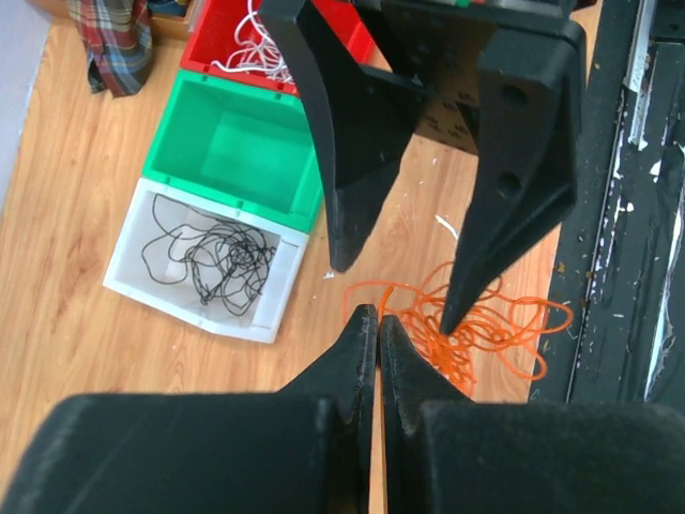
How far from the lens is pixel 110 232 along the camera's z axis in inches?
23.72

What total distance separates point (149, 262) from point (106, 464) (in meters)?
0.52

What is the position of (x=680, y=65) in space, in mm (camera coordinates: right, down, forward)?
(329, -186, 421)

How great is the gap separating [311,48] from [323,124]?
3.1 cm

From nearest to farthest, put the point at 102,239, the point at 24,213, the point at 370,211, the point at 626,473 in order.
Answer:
the point at 626,473 < the point at 370,211 < the point at 102,239 < the point at 24,213

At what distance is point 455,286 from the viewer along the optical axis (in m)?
0.18

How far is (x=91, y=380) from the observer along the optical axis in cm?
58.7

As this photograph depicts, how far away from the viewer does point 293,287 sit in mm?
519

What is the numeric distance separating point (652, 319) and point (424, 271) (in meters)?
0.22

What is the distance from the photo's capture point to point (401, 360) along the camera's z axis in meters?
0.10

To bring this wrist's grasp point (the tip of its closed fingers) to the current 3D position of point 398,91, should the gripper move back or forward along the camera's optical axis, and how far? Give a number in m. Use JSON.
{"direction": "forward", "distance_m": 0.040}

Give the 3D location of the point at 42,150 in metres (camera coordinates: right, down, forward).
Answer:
(-0.400, -0.143, 0.650)

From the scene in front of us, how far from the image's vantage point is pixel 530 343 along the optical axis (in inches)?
17.18

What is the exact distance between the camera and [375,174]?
21.2 cm

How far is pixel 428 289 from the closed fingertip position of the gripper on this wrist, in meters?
0.34

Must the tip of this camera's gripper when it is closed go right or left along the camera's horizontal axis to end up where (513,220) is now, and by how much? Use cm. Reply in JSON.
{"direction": "right", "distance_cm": 5.0}

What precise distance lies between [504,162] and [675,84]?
1.369 feet

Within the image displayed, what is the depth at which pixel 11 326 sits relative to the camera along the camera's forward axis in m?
0.63

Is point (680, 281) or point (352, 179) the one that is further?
point (680, 281)

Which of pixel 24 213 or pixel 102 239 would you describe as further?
pixel 24 213

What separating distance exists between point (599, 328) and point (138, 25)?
1.948 feet

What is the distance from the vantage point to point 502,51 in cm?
11.5

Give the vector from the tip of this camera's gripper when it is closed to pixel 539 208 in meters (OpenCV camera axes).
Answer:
(0.063, -0.039, 0.021)

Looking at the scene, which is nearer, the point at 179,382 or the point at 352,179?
the point at 352,179

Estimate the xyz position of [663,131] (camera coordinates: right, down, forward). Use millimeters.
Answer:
(310, -122, 420)

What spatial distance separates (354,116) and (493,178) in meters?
0.07

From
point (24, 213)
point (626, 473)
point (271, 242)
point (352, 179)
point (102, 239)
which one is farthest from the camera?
point (24, 213)
